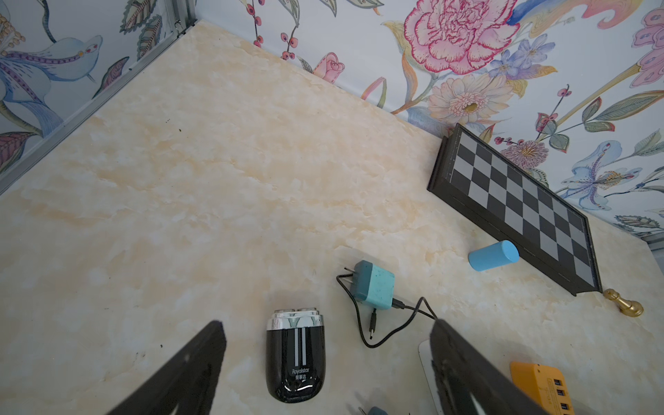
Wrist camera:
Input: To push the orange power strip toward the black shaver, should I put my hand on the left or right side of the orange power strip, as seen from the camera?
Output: right
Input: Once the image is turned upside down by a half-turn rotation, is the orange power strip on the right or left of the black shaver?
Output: left
